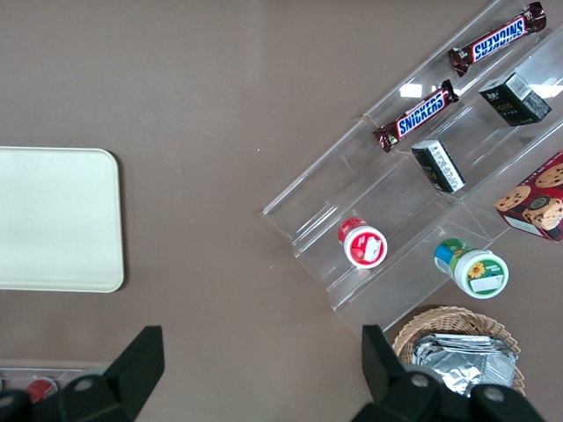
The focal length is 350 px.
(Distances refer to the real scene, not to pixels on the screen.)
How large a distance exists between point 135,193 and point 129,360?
0.547 m

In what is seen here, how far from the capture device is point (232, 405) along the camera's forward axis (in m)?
0.682

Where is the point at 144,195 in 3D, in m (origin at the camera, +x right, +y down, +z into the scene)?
(-0.249, -0.022, 0.613)

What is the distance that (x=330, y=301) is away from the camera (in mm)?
599

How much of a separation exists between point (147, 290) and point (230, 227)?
0.199m

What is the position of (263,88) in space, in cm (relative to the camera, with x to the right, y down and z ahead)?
(-3.9, -19.9, 57.7)

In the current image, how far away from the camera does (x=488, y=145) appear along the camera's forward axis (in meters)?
0.579

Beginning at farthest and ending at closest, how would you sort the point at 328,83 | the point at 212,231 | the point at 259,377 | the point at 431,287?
1. the point at 259,377
2. the point at 212,231
3. the point at 328,83
4. the point at 431,287

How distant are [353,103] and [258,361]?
50.1cm

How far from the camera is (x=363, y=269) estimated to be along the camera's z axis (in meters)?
0.472

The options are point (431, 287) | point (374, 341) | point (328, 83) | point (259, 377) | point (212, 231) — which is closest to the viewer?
point (374, 341)

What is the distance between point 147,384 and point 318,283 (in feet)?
1.707

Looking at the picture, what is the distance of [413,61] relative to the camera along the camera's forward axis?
56.6cm

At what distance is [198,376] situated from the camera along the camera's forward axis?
0.674m

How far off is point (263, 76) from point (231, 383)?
567 mm

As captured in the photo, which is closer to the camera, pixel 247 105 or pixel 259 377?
pixel 247 105

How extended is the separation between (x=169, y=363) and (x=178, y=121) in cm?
45.1

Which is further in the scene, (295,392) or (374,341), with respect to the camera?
(295,392)

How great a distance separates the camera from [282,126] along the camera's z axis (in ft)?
1.926

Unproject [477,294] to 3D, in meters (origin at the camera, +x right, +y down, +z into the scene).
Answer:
(0.204, 0.092, 0.377)

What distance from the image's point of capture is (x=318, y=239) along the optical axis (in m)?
0.604

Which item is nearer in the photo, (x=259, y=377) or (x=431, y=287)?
(x=431, y=287)

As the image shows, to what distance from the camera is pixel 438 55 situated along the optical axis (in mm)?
557
